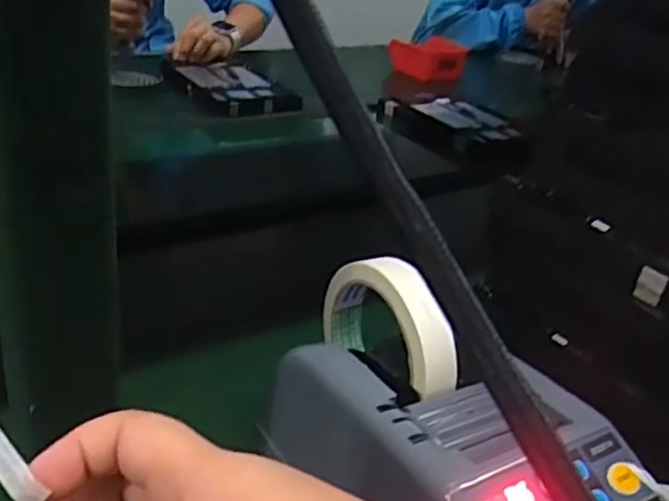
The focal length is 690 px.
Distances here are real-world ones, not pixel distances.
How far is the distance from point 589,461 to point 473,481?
62 mm

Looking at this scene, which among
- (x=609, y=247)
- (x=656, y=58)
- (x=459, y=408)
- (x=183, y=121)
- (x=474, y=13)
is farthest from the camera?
(x=474, y=13)

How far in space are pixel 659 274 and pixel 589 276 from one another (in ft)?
0.158

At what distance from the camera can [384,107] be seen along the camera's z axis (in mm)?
1253

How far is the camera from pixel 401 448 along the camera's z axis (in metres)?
0.301

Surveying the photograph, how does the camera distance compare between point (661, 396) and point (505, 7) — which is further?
point (505, 7)

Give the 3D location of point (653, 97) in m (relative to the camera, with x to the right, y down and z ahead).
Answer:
(0.174, -0.084, 0.379)

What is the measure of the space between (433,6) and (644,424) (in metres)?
1.595

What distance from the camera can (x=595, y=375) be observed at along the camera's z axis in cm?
43.4

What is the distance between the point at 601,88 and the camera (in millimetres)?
399

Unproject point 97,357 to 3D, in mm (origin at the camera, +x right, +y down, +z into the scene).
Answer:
(-102, 46, 298)

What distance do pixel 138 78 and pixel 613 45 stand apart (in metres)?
0.922

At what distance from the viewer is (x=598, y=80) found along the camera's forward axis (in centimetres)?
40.0

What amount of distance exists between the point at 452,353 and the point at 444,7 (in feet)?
5.256

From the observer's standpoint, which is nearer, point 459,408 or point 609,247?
point 459,408

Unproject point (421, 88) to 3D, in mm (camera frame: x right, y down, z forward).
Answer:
(182, -339, 1454)

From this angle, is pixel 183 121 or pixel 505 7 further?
pixel 505 7

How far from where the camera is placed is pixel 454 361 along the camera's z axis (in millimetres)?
353

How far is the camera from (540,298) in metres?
0.460

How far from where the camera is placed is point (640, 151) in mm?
388

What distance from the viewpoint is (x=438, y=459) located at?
296mm

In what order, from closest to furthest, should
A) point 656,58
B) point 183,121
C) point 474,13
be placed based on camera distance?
point 656,58
point 183,121
point 474,13

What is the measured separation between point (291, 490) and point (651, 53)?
1.036 feet
